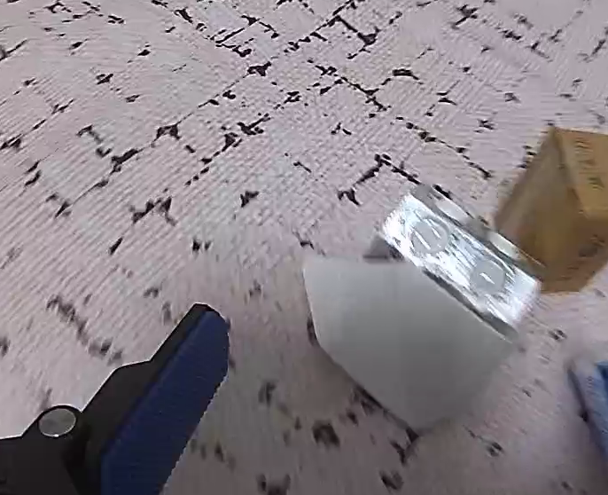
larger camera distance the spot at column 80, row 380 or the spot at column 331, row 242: the spot at column 331, row 242
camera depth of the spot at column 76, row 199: 16.2 cm
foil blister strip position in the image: column 460, row 254
